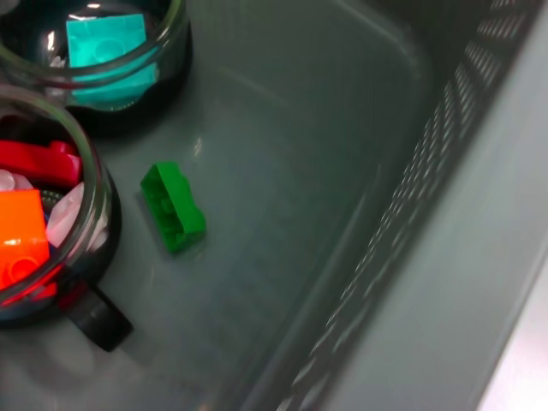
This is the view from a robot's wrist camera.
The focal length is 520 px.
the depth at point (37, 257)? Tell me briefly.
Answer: I'd estimate 161 mm.
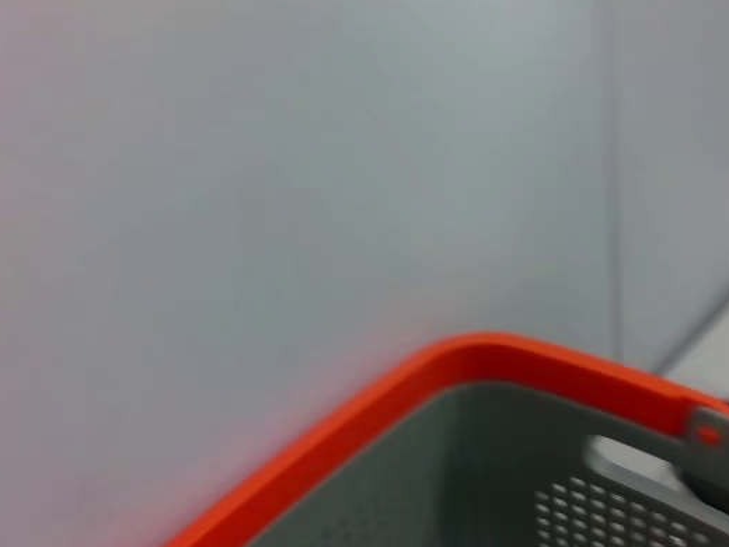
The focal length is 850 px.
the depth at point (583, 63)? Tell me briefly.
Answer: I'd estimate 458 mm.
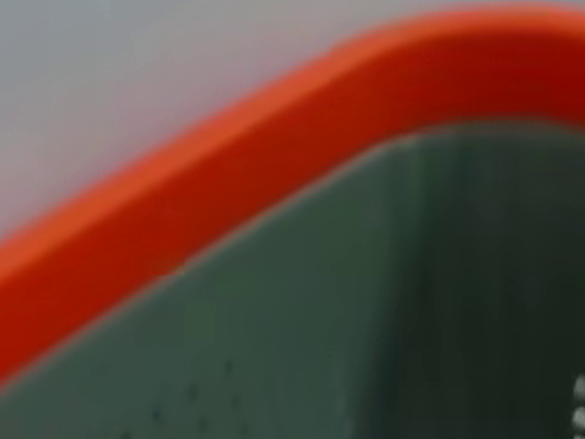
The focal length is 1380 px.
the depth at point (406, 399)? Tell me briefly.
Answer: I'd estimate 334 mm.
